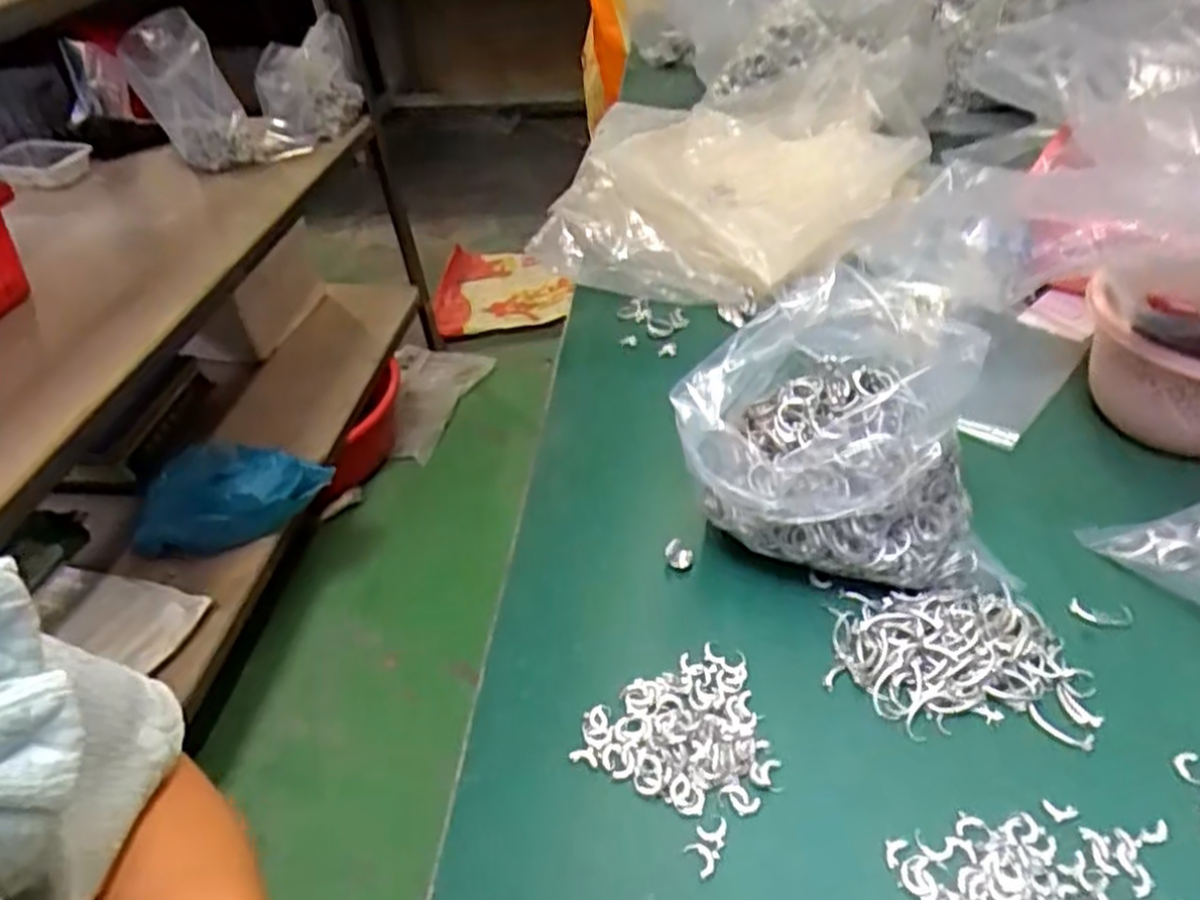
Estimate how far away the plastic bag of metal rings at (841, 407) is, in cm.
44.9
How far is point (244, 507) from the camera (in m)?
1.184
